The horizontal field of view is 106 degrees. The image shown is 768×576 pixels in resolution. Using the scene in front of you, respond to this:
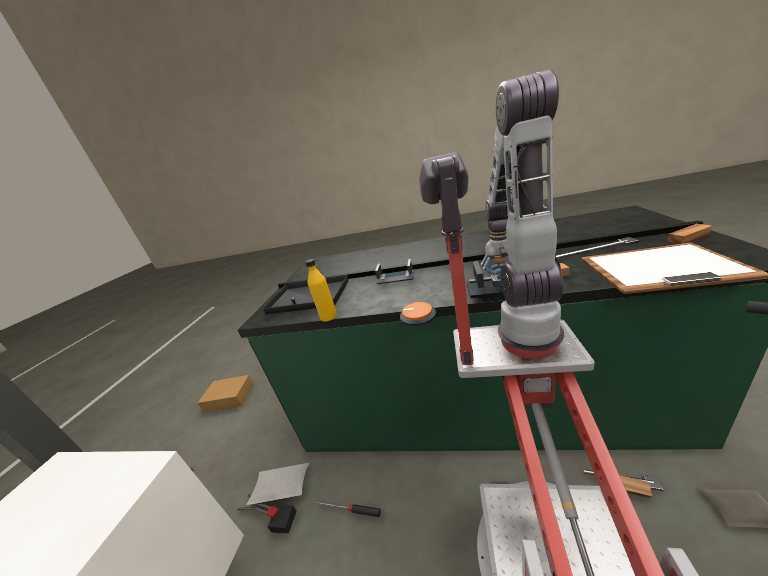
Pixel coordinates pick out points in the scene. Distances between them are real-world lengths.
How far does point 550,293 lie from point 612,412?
0.897 metres

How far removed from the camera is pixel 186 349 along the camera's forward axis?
3071 mm

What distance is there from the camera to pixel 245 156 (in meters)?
5.636

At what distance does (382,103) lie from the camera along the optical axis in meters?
4.923

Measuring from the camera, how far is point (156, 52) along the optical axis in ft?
16.499

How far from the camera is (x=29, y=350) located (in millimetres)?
4036

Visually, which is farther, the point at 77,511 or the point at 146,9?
the point at 146,9

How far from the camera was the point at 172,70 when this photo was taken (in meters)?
5.123

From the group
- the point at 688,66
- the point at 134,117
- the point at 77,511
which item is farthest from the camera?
the point at 134,117

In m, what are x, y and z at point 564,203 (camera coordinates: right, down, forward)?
(2.999, -1.404, 4.793)

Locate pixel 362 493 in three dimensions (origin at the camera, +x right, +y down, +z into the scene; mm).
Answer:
(-103, 989, 1388)

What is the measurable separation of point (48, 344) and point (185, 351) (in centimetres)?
286.4

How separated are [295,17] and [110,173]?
16.680 ft

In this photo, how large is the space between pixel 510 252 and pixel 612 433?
113.1 centimetres

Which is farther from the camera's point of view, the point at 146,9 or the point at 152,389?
the point at 146,9

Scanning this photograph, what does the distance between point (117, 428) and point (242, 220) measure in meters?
4.917

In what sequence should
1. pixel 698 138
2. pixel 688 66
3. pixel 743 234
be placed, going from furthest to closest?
pixel 698 138 → pixel 688 66 → pixel 743 234

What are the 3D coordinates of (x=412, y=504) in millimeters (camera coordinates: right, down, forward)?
(128, 976, 1300)

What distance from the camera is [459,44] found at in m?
4.433

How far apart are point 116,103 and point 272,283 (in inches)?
196.70

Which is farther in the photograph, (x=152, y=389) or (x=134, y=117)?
(x=134, y=117)

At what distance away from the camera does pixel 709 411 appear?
1.155 meters

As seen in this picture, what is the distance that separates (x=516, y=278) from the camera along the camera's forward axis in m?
0.736
